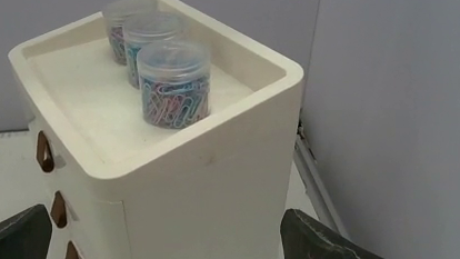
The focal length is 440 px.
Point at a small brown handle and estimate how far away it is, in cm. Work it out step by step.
Pixel: (45, 158)
Edges: (39, 134), (48, 172)
Apparent size = sqrt((48 - 39)^2 + (172 - 134)^2) = 39 px
Real size ≈ 3.8 cm
Depth = focal length * real size / apparent size = 440 * 3.8 / 39 = 42.9 cm
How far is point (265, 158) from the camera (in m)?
0.37
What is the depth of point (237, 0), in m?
0.70
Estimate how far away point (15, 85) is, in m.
0.77
